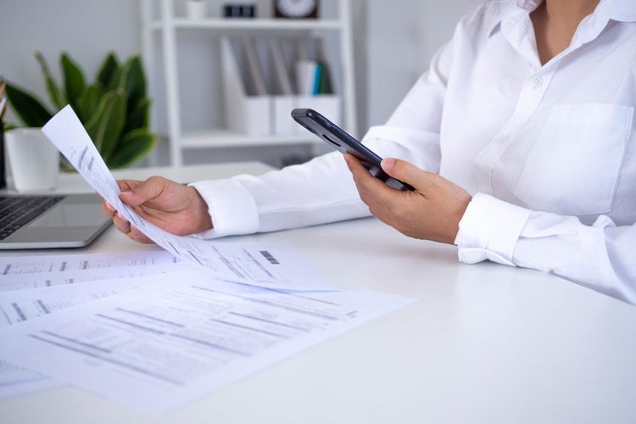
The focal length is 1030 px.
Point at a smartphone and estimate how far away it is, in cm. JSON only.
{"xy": [345, 144], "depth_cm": 98.0}
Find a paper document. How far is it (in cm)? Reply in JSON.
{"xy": [185, 248], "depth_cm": 98.1}
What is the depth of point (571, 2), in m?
1.217
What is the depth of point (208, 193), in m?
1.114
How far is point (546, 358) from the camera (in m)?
0.789
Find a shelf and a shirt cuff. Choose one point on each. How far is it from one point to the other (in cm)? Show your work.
Shelf: pixel (253, 25), depth ≈ 251.8 cm
Shirt cuff: pixel (490, 230), depth ≈ 98.9 cm
Offset across the image ≈ 57.4 cm
Depth offset = 251.8 - 98.9 = 152.9 cm
Straight-line distance = sqrt(offset across the image^2 + depth offset^2) = sqrt(57.4^2 + 152.9^2) = 163.3 cm
